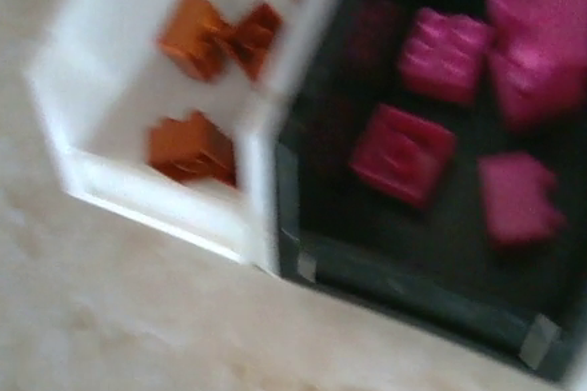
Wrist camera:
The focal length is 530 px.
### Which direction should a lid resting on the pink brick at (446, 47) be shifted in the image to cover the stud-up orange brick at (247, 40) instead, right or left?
left

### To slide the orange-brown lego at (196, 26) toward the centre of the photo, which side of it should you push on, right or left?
left

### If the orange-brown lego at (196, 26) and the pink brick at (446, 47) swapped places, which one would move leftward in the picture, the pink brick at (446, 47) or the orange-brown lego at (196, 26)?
the pink brick

